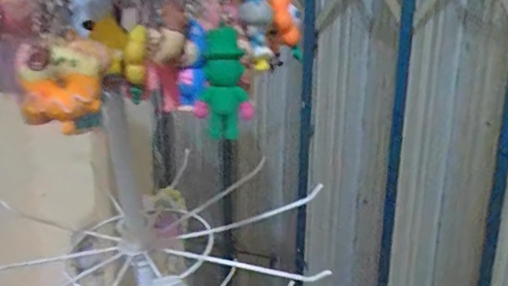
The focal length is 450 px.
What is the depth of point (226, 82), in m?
0.244
